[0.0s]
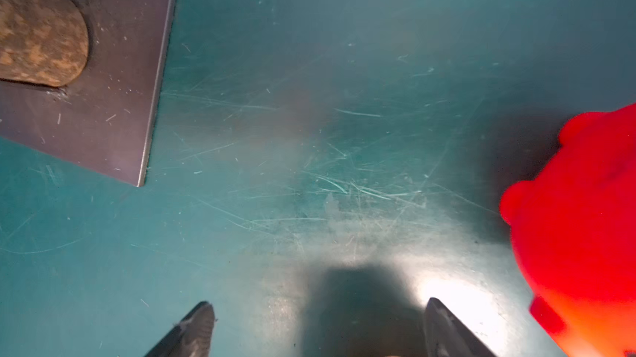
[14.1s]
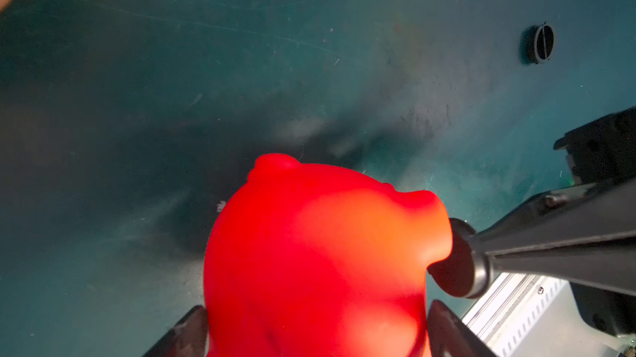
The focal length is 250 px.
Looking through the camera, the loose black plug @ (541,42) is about 0.237 m away.
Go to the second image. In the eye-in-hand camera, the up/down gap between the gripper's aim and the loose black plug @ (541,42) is 0.073 m up.
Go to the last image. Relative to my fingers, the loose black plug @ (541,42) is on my right.
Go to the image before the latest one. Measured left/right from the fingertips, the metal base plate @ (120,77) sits 0.132 m left.
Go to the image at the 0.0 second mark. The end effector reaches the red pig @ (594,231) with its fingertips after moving 0.103 m right, 0.024 m up and 0.008 m forward.
